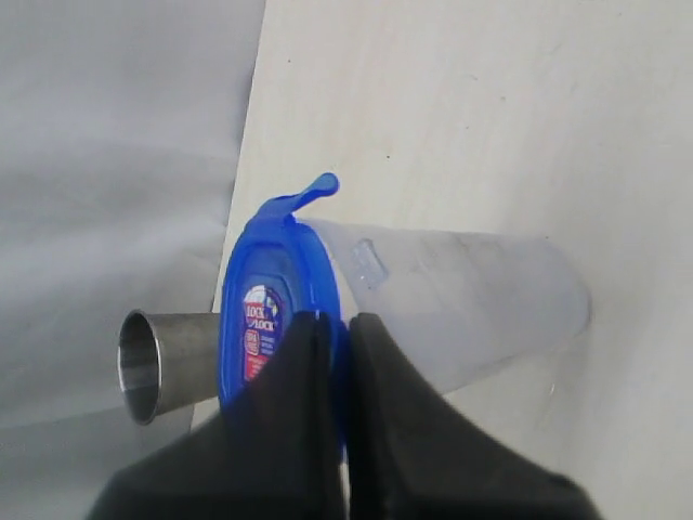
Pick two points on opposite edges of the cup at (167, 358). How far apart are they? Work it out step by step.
Real size ≈ 7.5 cm
Endpoints: (166, 413), (168, 314)
Apparent size = √((168 − 166)² + (413 − 314)²) = 99 px
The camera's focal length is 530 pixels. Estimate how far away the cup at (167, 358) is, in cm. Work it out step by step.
Depth = focal length × real size ÷ apparent size = 530 × 7.5 ÷ 99 = 40.2 cm
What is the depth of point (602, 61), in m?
0.273
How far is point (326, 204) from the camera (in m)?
0.444
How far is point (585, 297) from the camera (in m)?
0.278
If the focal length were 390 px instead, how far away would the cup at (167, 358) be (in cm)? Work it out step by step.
Depth = focal length × real size ÷ apparent size = 390 × 7.5 ÷ 99 = 29.5 cm
